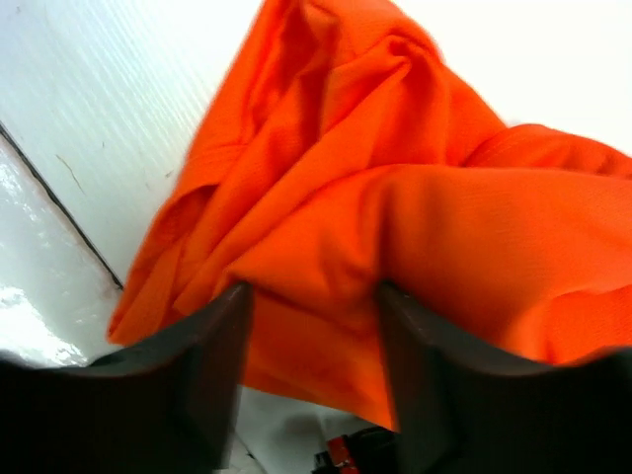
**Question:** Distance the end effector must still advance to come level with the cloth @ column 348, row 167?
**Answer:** 2 centimetres.

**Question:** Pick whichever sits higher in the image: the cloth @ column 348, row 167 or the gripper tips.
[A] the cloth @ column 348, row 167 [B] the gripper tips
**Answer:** [A] the cloth @ column 348, row 167

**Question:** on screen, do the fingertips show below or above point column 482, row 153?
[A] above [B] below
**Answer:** [B] below

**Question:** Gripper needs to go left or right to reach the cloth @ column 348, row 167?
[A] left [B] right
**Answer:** [B] right

